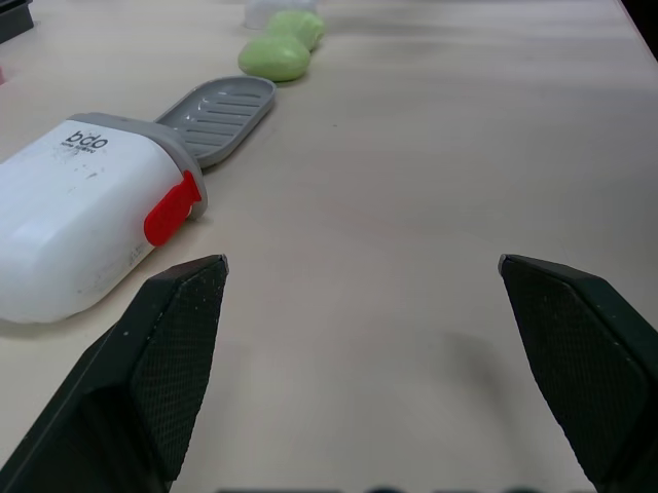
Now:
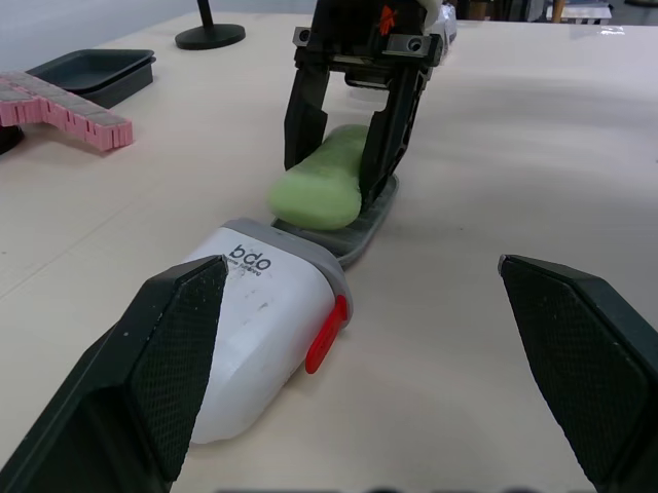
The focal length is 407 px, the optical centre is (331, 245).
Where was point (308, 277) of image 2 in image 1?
[148, 152]
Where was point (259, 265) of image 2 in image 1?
[95, 144]
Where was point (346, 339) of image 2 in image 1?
[205, 221]
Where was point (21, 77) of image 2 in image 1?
out of view
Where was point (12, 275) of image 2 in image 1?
out of view
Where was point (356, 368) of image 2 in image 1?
[209, 242]
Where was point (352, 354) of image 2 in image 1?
[207, 232]
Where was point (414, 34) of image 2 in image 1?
out of view
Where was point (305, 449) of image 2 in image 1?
hidden
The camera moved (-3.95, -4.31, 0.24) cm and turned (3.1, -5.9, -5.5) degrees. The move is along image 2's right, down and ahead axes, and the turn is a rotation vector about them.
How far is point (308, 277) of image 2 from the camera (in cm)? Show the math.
Same point in image 1: (148, 152)
Lens distortion: small
With the camera's turn undone = (148, 152) rotated by (-3.1, 5.9, 5.5) degrees = (206, 164)
Shift in y = 164 − 277 = -113 px
Pixels from centre = 164 − 245 = -81 px
Depth = (focal length × move down − pixels from centre × move ahead) / shift = (407 × (-4.31) − (-81) × 0.24) / (-113) = (-1754.17 − (-19.44)) / (-113) = -1734.73 / (-113) = 15.4 cm
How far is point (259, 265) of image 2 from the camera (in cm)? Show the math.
Same point in image 1: (95, 144)
Lens distortion: small
With the camera's turn undone = (95, 144) rotated by (-3.1, 5.9, 5.5) degrees = (159, 153)
Shift in y = 153 − 265 = -112 px
Pixels from centre = 153 − 245 = -92 px
Depth = (focal length × move down − pixels from centre × move ahead) / shift = (407 × (-4.31) − (-92) × 0.24) / (-112) = (-1754.17 − (-22.08)) / (-112) = -1732.09 / (-112) = 15.5 cm
